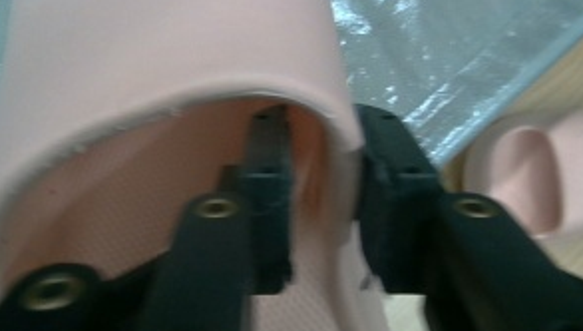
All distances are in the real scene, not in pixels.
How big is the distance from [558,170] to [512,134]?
4.2 cm

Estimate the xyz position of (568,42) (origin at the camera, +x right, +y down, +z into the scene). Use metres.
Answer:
(0.112, -0.050, 0.172)

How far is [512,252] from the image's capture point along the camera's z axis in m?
0.066

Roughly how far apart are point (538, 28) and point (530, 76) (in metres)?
0.022

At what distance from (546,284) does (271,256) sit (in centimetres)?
4.9

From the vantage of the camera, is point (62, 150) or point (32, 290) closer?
point (32, 290)

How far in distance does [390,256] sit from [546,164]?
1.006 feet

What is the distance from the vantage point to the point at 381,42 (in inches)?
6.61

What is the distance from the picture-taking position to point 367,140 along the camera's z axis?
0.099 metres

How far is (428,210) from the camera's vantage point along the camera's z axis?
8.2 centimetres

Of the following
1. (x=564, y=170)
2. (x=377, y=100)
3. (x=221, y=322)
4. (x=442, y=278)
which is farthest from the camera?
(x=564, y=170)

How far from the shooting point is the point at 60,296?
0.062 metres

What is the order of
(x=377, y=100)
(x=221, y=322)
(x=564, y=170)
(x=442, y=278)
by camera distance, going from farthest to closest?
(x=564, y=170) → (x=377, y=100) → (x=442, y=278) → (x=221, y=322)

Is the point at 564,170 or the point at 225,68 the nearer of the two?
the point at 225,68

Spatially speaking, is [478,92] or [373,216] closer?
[373,216]

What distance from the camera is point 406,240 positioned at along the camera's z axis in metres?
0.085

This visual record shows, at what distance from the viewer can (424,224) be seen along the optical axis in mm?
83

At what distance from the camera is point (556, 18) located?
0.174 m

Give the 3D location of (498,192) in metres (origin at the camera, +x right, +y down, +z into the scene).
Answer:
(0.163, 0.021, 0.339)

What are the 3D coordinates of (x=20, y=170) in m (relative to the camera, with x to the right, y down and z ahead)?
(-0.058, 0.001, 0.092)

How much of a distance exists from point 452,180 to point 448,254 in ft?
1.004

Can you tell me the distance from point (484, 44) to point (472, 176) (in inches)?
7.69

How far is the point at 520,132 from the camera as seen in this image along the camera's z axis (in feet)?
1.103
